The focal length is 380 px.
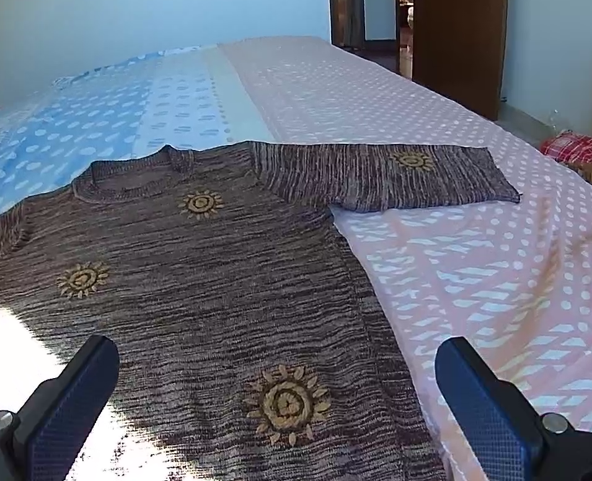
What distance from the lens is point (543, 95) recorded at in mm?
1688

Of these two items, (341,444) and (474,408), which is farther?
(341,444)

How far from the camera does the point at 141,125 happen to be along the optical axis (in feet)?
2.01

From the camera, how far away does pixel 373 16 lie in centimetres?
358.2

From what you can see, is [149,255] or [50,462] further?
[149,255]

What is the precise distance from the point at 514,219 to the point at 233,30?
2.15 meters

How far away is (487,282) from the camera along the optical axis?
0.944ft

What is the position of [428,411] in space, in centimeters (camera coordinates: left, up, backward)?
(-8.4, -10.7, -21.1)

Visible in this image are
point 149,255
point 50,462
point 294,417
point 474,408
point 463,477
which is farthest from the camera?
point 149,255

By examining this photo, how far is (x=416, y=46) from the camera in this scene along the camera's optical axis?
2552mm

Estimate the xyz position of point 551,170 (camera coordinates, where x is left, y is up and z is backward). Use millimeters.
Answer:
(-344, 90, -423)

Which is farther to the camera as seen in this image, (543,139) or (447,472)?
(543,139)

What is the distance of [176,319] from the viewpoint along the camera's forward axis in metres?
0.27

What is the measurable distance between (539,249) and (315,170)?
10.09 inches

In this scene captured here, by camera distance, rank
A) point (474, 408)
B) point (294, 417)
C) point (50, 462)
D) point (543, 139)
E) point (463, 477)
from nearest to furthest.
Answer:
point (50, 462) → point (474, 408) → point (463, 477) → point (294, 417) → point (543, 139)

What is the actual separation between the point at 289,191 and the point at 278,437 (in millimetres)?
252

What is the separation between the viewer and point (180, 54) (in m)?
1.19

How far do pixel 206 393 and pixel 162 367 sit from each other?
3.8 centimetres

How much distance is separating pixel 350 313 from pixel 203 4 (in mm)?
2204

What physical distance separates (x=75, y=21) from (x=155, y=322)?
2.24 m

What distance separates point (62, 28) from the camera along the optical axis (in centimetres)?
165.2

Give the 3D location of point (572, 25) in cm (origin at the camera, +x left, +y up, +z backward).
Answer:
(-141.3, 105.3, -130.6)

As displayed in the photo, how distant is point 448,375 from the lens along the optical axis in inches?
3.85
